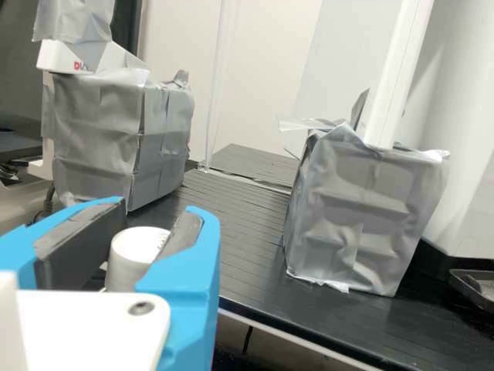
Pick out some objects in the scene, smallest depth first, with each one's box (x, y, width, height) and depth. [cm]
1. black tray: [449, 269, 45, 44]; 24.6 cm
2. gray taped box: [283, 123, 165, 173]; 25.3 cm
3. gray taped box: [32, 0, 83, 43]; 27.9 cm
4. gray taped box: [42, 68, 152, 143]; 29.3 cm

